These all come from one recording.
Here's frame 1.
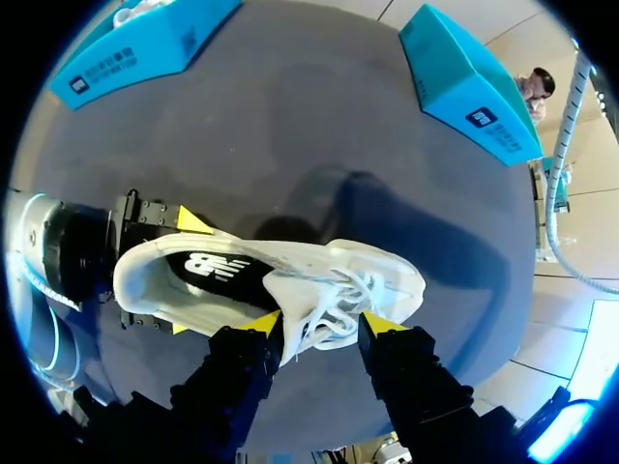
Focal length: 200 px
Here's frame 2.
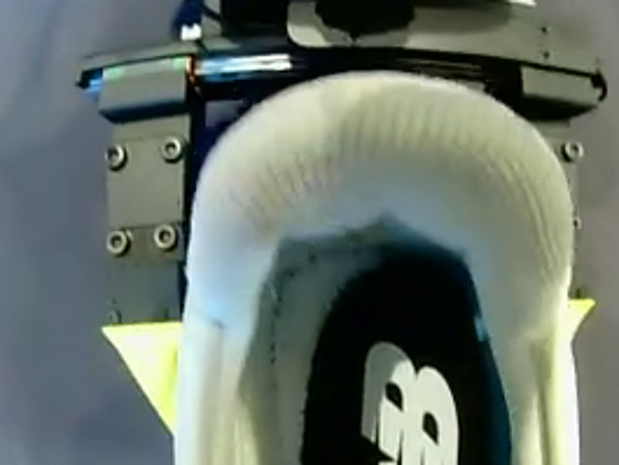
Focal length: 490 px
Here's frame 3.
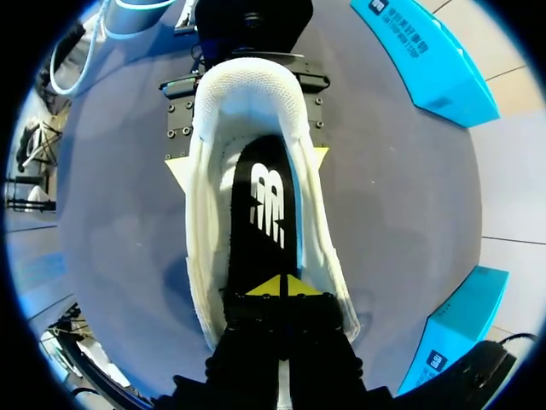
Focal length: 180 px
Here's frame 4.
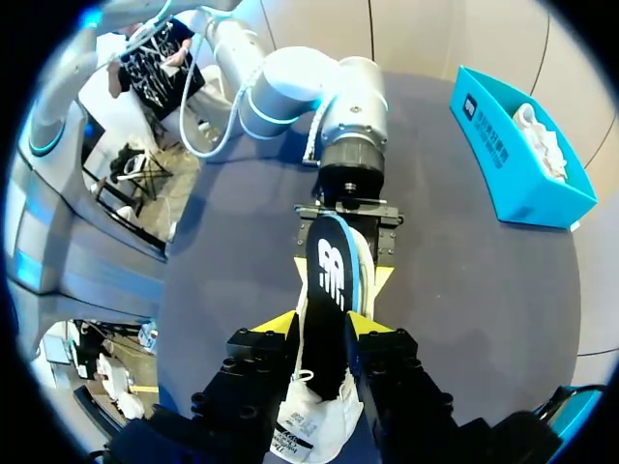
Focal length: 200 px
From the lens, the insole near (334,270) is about 15.1 centimeters away.
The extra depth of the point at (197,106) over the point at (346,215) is 69.3 centimeters.
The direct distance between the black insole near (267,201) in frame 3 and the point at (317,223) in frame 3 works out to 4.7 centimeters.
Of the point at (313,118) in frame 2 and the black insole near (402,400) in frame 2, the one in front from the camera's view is the point at (313,118) in frame 2.
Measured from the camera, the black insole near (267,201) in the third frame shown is 12.4 centimeters away.
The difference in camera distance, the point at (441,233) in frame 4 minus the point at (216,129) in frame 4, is -92.5 centimeters.
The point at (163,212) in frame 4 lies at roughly 147.7 centimeters from the camera.
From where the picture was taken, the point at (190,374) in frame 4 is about 24.1 centimeters away.
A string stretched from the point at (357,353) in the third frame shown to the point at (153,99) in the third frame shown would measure 45.0 centimeters.
